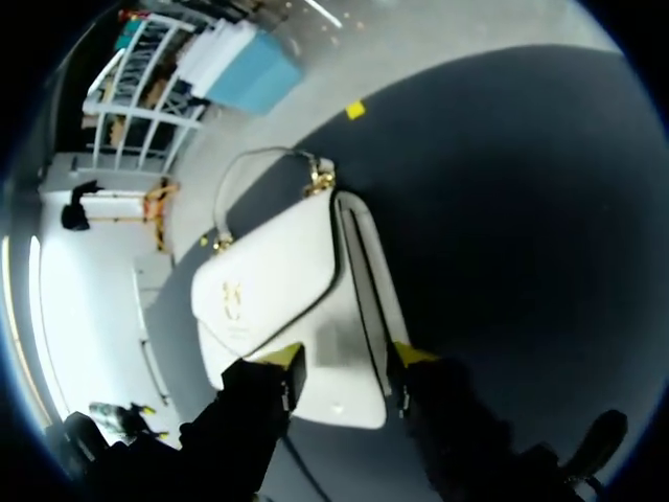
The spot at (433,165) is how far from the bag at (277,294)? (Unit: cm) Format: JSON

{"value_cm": 12.4}

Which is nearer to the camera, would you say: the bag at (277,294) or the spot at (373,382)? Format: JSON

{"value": "spot at (373,382)"}

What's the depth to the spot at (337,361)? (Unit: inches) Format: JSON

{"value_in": 4.0}

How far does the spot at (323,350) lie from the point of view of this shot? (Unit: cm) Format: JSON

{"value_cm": 10.5}

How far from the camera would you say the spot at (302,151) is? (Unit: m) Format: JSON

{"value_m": 0.181}

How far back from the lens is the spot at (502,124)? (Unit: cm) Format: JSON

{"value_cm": 9.9}

